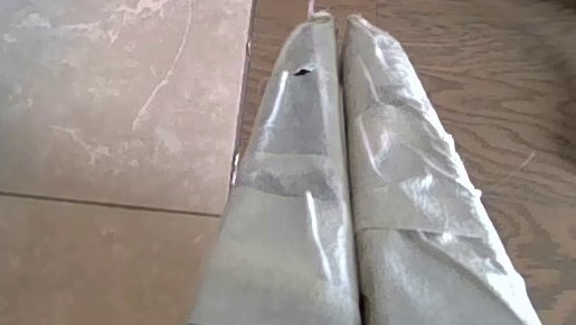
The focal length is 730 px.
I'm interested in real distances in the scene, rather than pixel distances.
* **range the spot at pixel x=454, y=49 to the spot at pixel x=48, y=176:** 43.3 centimeters
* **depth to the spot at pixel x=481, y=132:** 74.1 centimeters
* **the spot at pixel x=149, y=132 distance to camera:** 72.7 centimeters
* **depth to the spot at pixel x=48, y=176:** 71.1 centimeters
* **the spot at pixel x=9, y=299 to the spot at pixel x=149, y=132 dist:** 20.0 centimeters
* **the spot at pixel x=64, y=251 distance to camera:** 69.4 centimeters
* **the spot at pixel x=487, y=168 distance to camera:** 73.2 centimeters
